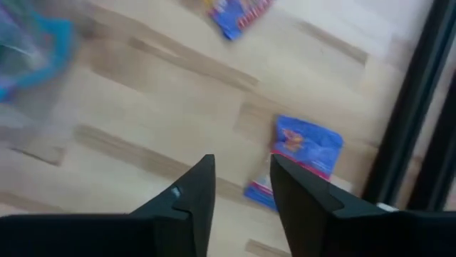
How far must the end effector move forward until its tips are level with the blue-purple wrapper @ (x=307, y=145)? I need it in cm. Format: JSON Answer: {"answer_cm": 10.8}
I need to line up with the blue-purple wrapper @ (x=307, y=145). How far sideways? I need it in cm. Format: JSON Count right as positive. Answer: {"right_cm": 6.7}
